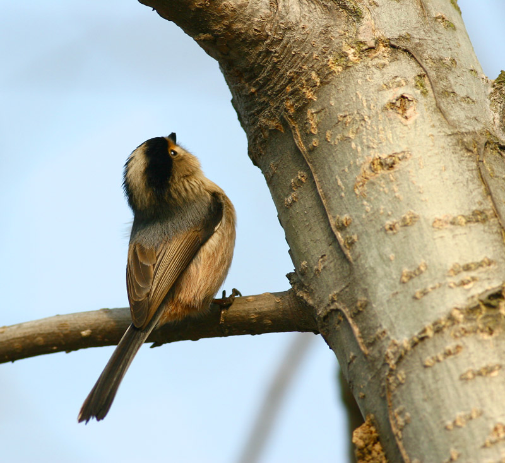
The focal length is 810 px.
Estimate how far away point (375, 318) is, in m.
0.170
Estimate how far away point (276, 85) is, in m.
0.195
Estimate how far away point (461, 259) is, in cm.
16.7
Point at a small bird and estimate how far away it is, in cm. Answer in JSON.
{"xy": [166, 251], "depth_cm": 27.7}
